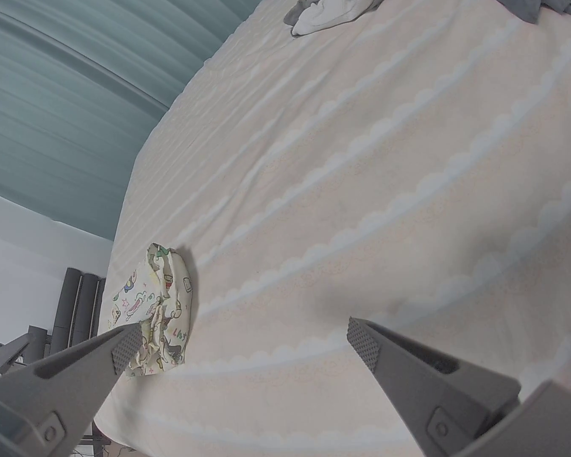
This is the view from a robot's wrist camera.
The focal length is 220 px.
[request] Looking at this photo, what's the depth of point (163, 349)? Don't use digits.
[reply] Twenty-five centimetres
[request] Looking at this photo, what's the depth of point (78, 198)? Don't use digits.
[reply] One hundred forty-four centimetres
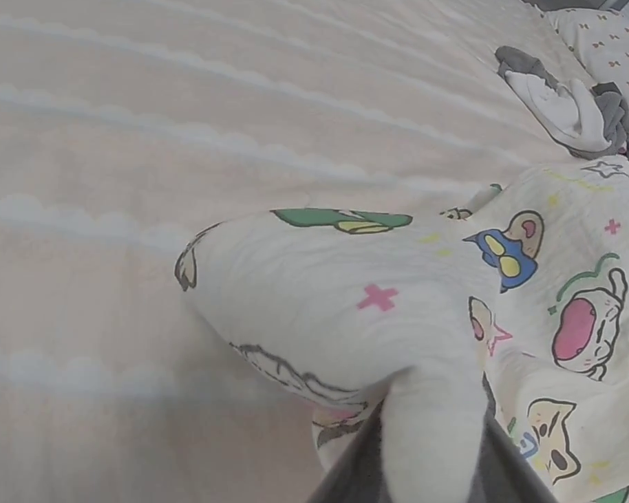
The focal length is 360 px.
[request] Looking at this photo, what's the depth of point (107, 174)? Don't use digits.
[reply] Twenty centimetres
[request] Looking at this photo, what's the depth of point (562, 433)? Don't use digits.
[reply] Twelve centimetres
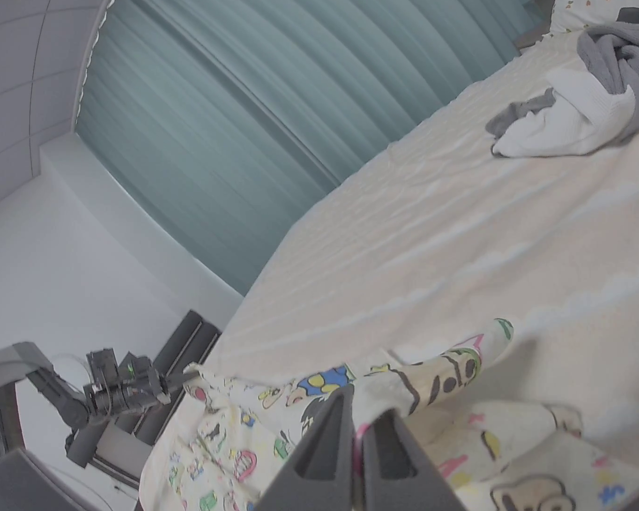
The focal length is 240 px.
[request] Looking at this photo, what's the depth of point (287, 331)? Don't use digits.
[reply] Forty-four centimetres
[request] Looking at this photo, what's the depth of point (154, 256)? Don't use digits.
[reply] Two hundred ten centimetres
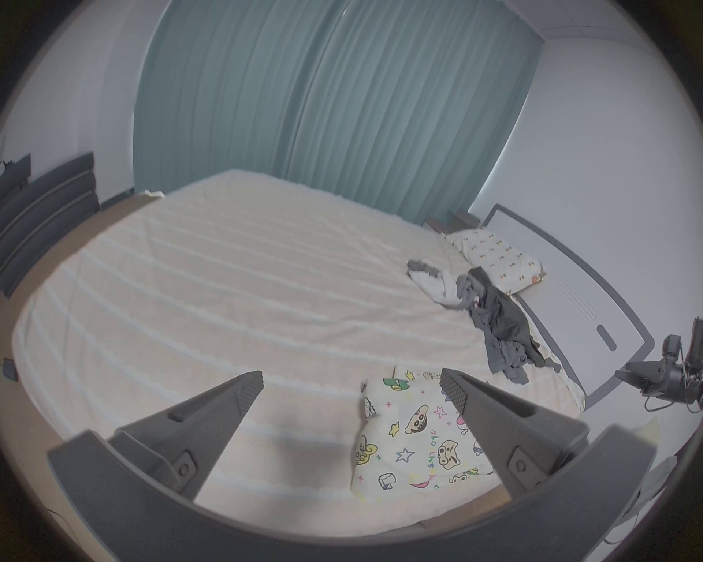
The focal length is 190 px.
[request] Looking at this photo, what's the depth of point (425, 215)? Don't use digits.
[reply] One hundred seventy-two centimetres
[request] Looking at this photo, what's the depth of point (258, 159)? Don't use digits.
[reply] One hundred twenty-five centimetres
